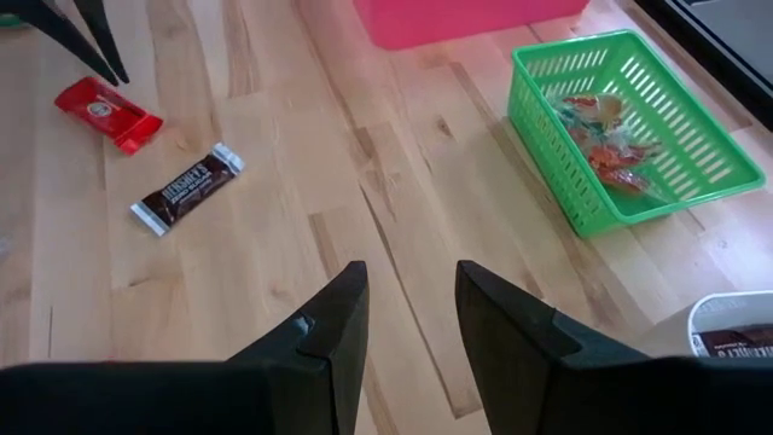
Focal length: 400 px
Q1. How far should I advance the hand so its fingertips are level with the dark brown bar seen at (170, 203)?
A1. Roughly 16.1 centimeters

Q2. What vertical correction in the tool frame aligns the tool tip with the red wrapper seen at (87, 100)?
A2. 3.2 centimeters up

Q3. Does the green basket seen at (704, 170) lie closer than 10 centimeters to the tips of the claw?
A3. No

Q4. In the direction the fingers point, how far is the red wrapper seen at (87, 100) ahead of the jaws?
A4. Roughly 22.2 centimeters

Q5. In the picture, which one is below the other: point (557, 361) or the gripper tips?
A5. Point (557, 361)

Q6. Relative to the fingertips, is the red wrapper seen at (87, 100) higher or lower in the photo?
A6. Higher

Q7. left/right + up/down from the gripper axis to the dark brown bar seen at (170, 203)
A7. 15.8 centimeters to the left; 3.2 centimeters down

